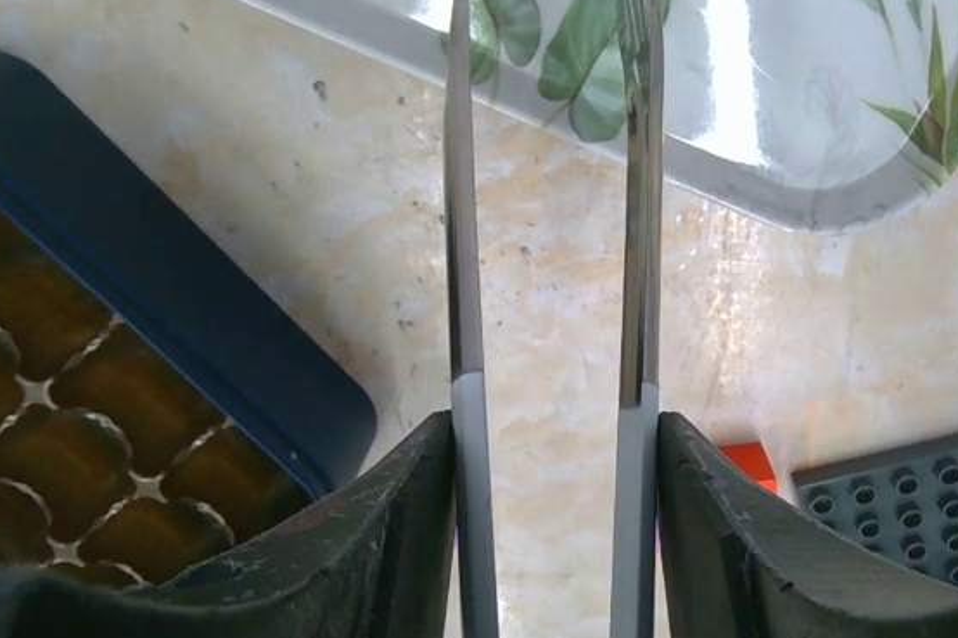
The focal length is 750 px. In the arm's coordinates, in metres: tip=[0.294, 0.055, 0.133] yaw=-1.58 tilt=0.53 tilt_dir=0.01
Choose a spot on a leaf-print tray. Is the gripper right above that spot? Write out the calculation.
Leaf-print tray: at (856, 11)
Where the gripper would land: (570, 270)
Offset right in the image ≈ 0.087 m
Offset up in the image ≈ 0.085 m
Image right, in the arm's axes = (cos(yaw), sin(yaw)) = (cos(-1.58), sin(-1.58)) = (-0.009, -1.000)
Image up, in the arm's axes = (-sin(yaw), cos(yaw)) = (1.000, -0.009)
Move = offset right * image right + offset up * image up = 0.087 * (-0.009, -1.000) + 0.085 * (1.000, -0.009) = (0.084, -0.088) m
Target = tip + move = (0.294, 0.055) + (0.084, -0.088) = (0.378, -0.033) m
Distance to move = sqrt(0.084^2 + (-0.088)^2) = 0.122 m
Lined up (within 0.02 m)? 0.122 >= 0.02, so no
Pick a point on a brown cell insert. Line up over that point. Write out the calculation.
Brown cell insert: at (57, 452)
Where the gripper would land: (570, 270)
Offset right in the image ≈ -0.167 m
Offset up in the image ≈ -0.052 m
Image right, in the arm's axes = (cos(yaw), sin(yaw)) = (cos(-1.58), sin(-1.58)) = (-0.009, -1.000)
Image up, in the arm's axes = (-sin(yaw), cos(yaw)) = (1.000, -0.009)
Move = offset right * image right + offset up * image up = -0.167 * (-0.009, -1.000) + (-0.052) * (1.000, -0.009) = (-0.050, 0.167) m
Target = tip + move = (0.294, 0.055) + (-0.050, 0.167) = (0.244, 0.222) m
Distance to move = sqrt((-0.050)^2 + 0.167^2) = 0.174 m
Already lined up (within 0.02 m)? 0.174 >= 0.02, so no
